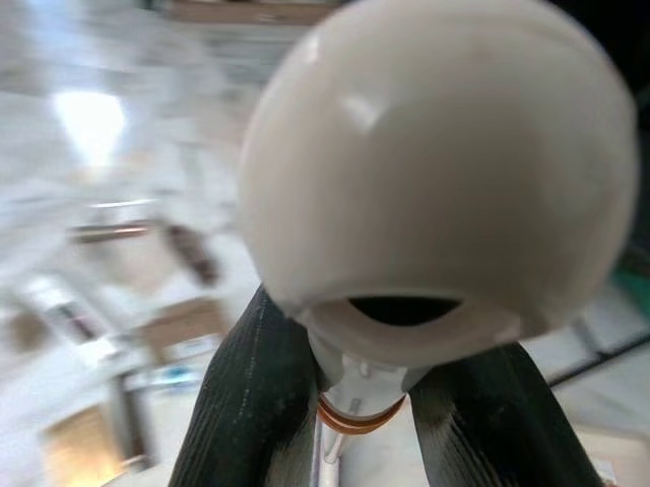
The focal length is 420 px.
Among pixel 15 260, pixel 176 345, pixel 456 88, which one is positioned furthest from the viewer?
pixel 15 260

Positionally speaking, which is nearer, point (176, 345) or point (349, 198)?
point (349, 198)

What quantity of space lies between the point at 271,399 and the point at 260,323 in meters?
0.014

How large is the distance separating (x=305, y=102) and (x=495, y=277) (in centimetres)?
3.9

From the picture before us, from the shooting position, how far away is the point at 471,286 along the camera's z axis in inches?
2.48

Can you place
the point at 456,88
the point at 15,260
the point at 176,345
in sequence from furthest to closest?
the point at 15,260, the point at 176,345, the point at 456,88

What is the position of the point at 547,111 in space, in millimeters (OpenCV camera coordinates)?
(31, -19, 58)

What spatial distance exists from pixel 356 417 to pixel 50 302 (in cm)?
92.5

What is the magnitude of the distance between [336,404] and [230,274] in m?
0.889

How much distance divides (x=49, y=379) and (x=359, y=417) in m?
0.872

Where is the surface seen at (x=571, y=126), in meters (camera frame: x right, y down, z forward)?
(0.035, -0.017, 0.060)

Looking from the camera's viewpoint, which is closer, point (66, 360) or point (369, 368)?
point (369, 368)

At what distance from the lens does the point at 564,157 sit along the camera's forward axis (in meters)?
0.060

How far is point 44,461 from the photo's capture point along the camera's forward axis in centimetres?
66.0

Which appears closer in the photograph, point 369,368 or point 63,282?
point 369,368

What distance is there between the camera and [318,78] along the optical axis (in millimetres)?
60

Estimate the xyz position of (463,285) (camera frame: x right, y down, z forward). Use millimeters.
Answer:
(20, 7, 63)

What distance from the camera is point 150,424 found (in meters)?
0.717

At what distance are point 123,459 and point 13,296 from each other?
0.442 metres

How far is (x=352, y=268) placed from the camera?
0.203 ft

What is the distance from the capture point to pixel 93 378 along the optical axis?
758 mm

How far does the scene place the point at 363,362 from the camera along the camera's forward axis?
0.224 feet

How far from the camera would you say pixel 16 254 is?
919mm
